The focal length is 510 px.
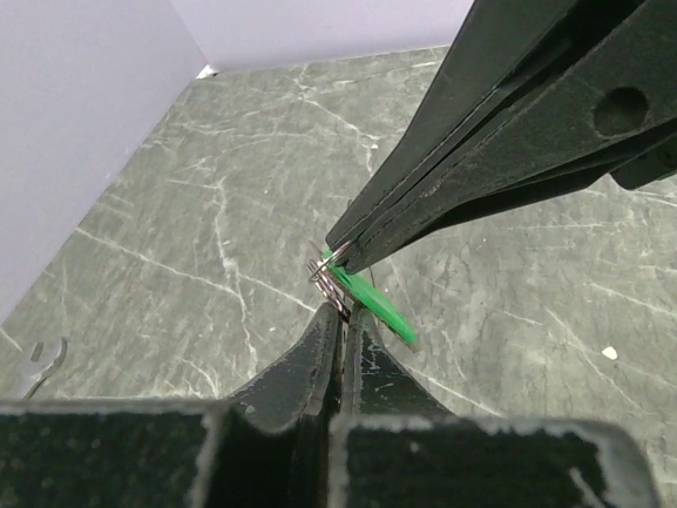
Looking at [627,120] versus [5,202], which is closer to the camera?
[627,120]

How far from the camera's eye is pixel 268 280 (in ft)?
1.63

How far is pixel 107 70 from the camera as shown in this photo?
72.1cm

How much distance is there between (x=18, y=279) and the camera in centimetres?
62.2

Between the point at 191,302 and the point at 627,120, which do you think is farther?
the point at 191,302

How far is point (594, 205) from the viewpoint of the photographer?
0.42m

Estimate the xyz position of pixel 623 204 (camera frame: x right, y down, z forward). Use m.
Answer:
(0.239, -0.041, 0.409)

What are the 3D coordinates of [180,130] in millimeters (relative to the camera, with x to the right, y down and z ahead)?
(-229, -179, 751)

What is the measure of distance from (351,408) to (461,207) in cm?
8.1

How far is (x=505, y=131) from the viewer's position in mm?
97

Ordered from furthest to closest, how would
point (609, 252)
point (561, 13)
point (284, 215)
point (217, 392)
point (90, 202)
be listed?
point (90, 202), point (284, 215), point (217, 392), point (609, 252), point (561, 13)

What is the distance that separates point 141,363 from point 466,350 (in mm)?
303

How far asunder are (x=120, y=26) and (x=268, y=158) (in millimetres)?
323

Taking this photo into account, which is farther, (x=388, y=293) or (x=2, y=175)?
(x=2, y=175)

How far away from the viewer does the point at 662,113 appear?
0.08 m

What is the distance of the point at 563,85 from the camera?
86 millimetres

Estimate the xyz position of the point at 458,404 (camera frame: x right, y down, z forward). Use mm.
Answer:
(85, 107, 355)

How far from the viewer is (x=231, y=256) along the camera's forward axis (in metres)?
0.54

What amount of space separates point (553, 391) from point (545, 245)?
0.13 m

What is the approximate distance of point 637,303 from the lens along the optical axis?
0.35m

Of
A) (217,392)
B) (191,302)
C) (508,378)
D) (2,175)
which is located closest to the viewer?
(508,378)

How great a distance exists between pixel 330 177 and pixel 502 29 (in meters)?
0.48

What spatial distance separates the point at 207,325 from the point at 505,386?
0.28 m
